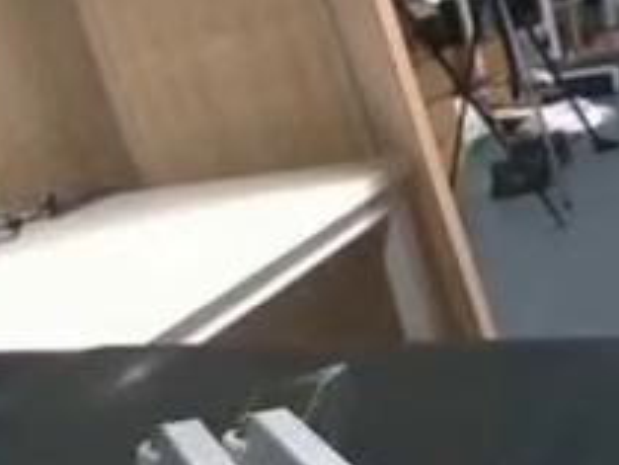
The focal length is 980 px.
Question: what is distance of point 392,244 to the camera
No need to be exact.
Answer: Looks like 56 inches.

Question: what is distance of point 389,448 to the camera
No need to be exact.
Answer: Looks like 23 inches.

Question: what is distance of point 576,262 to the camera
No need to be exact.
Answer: Looks like 119 inches.

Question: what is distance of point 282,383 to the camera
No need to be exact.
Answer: Looks like 29 inches.

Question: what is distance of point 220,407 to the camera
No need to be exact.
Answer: Looks like 29 inches.

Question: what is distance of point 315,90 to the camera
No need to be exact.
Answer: Looks like 69 inches.

